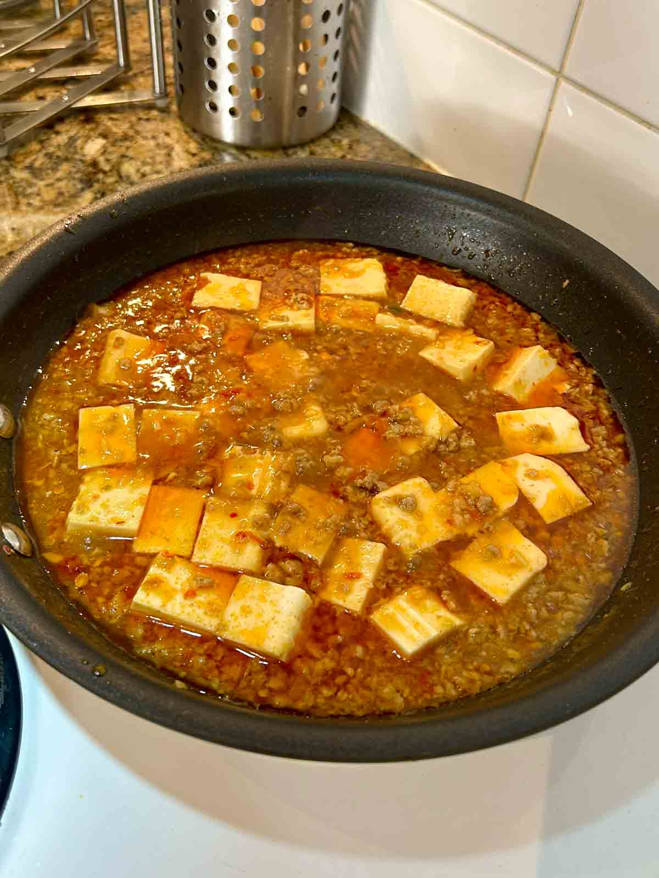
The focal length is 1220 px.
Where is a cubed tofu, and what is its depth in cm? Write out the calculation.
Pixel: (184, 594)
Edges: (140, 586), (228, 601)
Size in the image = sqrt((228 - 140)^2 + (601 - 586)^2) = 89 px
True size ≈ 3.1 cm
Distance from the camera = focal length * true size / size in the image = 1220 * 3.1 / 89 = 42.5 cm
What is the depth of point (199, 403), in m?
0.488
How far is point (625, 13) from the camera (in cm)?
49.1
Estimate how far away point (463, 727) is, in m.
0.366
